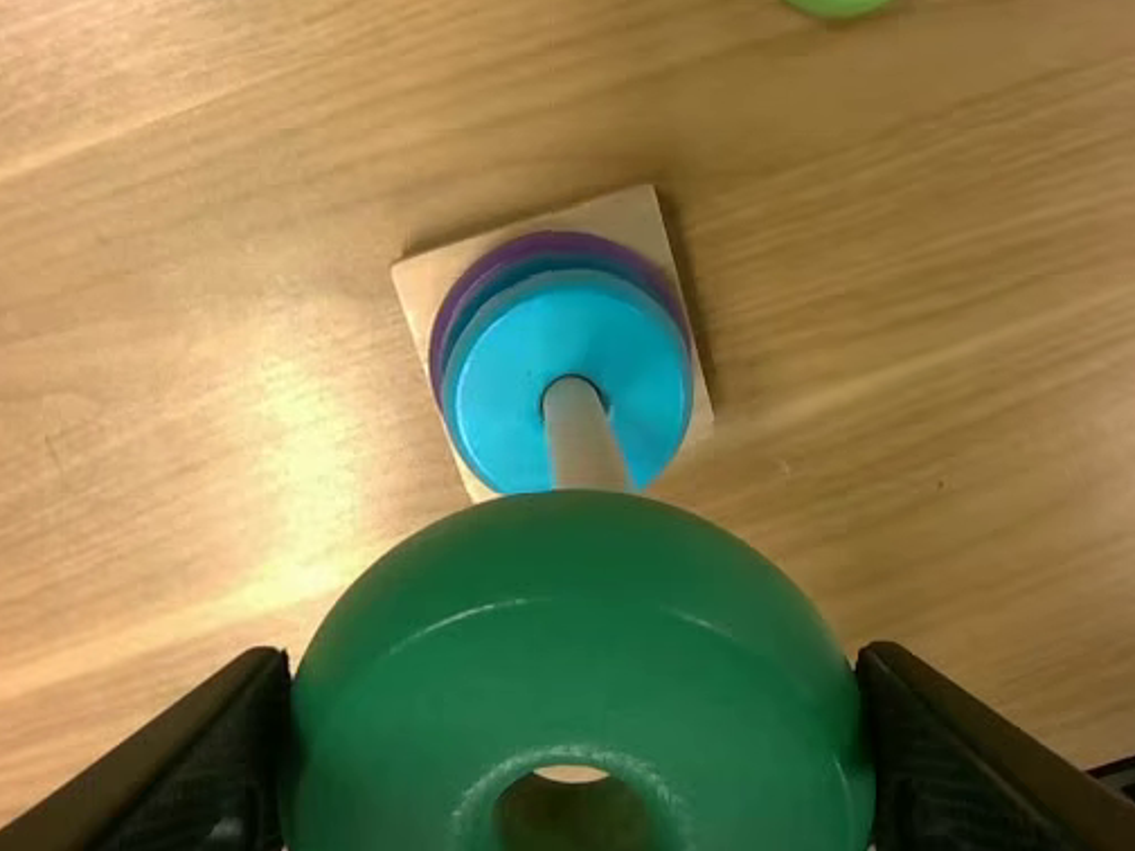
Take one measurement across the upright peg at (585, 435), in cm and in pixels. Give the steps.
Physical span ≈ 1.3 cm
Edge pixels: (549, 445), (610, 430)
Span in the image = √((610 - 549)² + (445 - 430)²) = 63 px
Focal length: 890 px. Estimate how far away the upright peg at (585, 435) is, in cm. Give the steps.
Depth = focal length × physical span / span in the image = 890 × 1.3 / 63 = 18.4 cm
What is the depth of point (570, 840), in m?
0.09
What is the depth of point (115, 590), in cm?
31.2
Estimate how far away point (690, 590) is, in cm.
8.1
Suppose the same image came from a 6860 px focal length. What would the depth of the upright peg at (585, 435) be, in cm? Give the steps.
Depth = focal length × physical span / span in the image = 6860 × 1.3 / 63 = 141.6 cm
